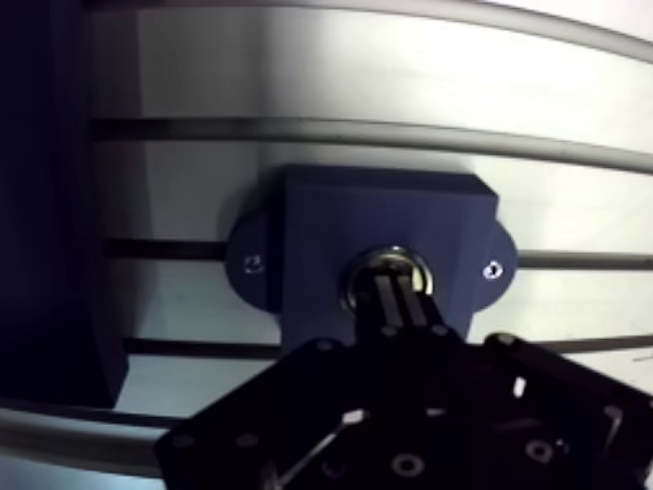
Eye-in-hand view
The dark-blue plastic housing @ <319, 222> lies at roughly 16.7 centimeters from the camera.
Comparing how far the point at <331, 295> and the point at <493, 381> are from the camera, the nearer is the point at <493, 381>.
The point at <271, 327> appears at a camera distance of 21.4 centimeters.
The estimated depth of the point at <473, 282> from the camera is 18.1 centimeters.
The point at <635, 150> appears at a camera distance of 18.9 centimeters.
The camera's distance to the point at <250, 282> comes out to 19.1 centimeters.
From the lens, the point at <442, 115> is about 17.8 centimeters away.
